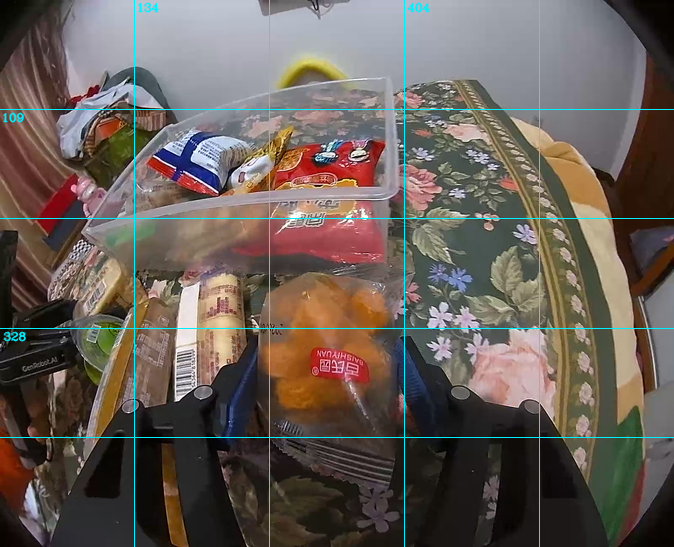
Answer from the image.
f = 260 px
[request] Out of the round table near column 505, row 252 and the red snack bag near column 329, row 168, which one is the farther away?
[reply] the red snack bag
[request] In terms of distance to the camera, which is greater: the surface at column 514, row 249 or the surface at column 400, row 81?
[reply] the surface at column 400, row 81
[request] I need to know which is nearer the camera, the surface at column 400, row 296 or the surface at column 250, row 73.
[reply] the surface at column 400, row 296
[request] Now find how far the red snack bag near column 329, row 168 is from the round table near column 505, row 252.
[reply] 13 cm
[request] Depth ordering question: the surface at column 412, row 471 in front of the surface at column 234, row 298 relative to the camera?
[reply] yes
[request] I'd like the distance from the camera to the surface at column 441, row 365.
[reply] 11 cm
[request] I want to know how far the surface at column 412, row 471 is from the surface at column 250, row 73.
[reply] 153 cm
